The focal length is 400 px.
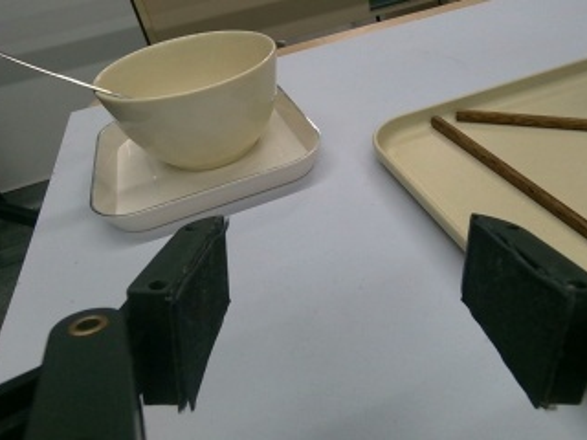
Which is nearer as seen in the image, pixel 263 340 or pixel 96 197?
pixel 263 340

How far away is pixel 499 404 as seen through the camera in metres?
0.14

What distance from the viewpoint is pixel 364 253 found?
0.20 m

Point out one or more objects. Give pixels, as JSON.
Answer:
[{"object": "square cream saucer", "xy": [283, 156]}, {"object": "slim metal spoon", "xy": [17, 61]}, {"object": "cream ceramic bowl", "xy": [191, 90]}]

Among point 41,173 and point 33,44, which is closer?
point 33,44

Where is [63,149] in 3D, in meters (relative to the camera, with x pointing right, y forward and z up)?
(-0.202, 0.355, 0.062)

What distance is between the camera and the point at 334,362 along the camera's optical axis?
6.31 inches

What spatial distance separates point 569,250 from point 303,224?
0.13 metres

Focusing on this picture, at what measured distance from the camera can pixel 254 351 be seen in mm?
171

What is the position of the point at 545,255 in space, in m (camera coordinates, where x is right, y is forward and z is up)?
(0.052, 0.080, -0.007)

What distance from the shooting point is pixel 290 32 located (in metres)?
1.46

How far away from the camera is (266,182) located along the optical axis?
0.815 ft

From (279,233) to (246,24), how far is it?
4.490 feet

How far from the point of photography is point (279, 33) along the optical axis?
145.2 centimetres

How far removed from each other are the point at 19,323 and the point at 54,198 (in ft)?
0.38

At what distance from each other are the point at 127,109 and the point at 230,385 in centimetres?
16.3

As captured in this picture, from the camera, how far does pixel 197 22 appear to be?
52.77 inches

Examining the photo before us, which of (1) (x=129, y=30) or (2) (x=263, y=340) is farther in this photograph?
(1) (x=129, y=30)
